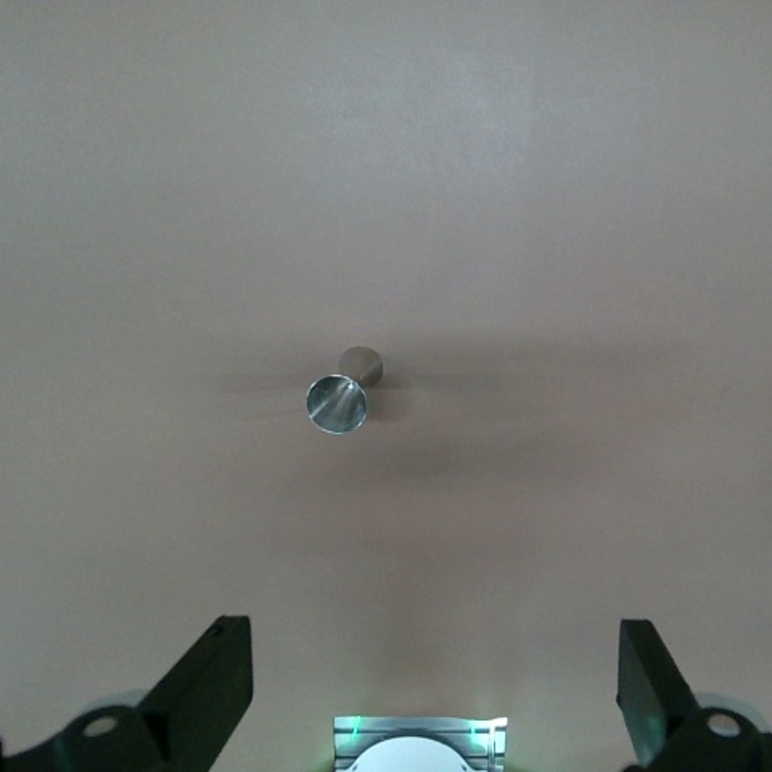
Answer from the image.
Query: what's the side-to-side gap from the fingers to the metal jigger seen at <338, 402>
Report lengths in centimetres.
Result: Left 9.7 centimetres
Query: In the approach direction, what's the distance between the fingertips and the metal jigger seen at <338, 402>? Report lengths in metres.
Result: 0.316 metres
